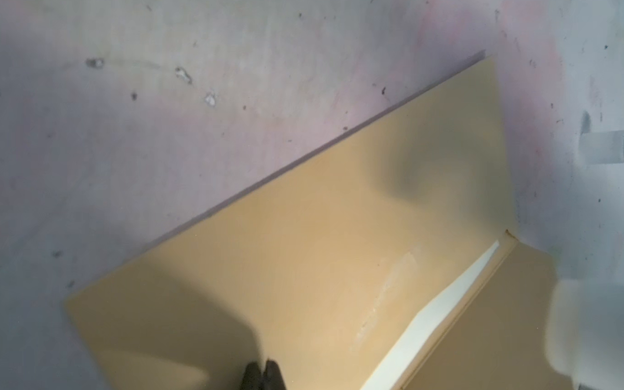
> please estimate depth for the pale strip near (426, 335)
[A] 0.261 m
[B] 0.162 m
B
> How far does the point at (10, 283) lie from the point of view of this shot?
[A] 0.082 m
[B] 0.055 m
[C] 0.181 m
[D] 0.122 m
B
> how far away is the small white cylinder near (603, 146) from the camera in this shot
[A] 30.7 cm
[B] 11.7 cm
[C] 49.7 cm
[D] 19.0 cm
A
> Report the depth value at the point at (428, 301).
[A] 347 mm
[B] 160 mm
B
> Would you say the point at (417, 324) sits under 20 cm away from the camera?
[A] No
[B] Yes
B
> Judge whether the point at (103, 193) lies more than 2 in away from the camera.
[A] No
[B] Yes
B
